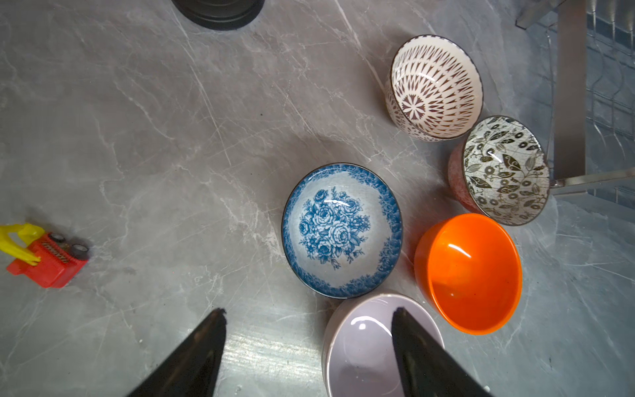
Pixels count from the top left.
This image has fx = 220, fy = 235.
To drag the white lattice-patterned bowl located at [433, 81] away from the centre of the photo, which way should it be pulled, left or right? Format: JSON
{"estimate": "right"}
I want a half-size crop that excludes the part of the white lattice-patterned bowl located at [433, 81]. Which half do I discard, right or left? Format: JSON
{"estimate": "right"}
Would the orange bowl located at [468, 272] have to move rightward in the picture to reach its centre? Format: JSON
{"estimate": "no"}
